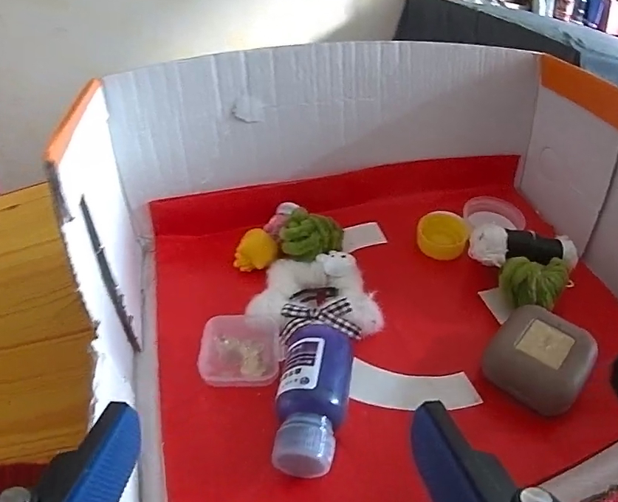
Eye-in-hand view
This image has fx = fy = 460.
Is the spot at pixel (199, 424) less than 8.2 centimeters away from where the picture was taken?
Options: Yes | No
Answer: No
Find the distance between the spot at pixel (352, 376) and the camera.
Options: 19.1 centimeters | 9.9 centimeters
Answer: 19.1 centimeters
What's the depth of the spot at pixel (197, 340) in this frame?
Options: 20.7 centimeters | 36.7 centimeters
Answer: 20.7 centimeters
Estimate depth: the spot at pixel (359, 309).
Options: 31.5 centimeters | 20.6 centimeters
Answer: 20.6 centimeters
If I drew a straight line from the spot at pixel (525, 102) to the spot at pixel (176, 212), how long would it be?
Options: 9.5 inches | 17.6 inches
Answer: 9.5 inches
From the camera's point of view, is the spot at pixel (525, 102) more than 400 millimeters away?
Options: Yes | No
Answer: No
